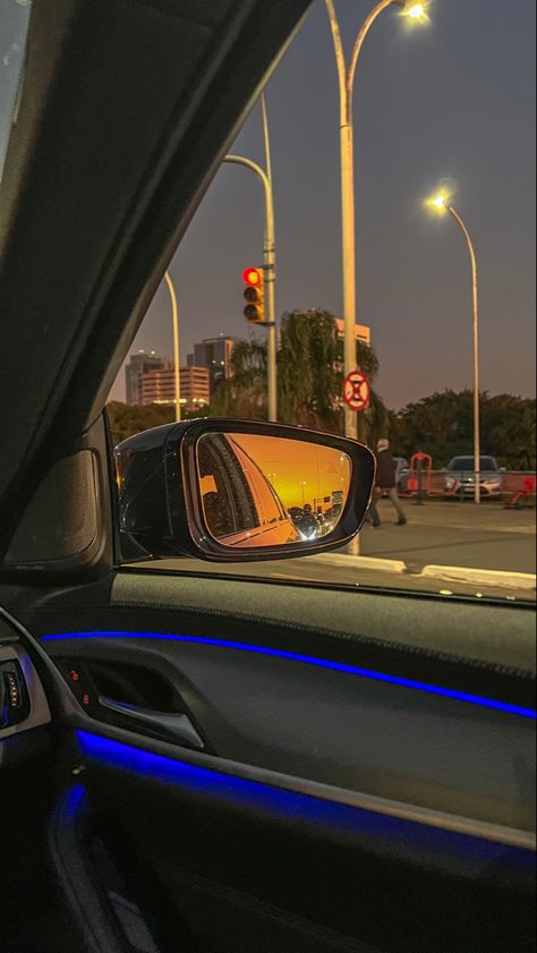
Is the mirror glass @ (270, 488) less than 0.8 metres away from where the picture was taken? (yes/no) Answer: No
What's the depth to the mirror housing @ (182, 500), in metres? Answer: 1.144 metres
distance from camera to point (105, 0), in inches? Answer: 38.2 inches
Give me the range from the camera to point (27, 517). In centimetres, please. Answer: 123.3 centimetres
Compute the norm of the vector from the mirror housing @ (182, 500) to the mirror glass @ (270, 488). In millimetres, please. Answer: 112 millimetres
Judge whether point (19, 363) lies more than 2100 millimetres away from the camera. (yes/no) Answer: No
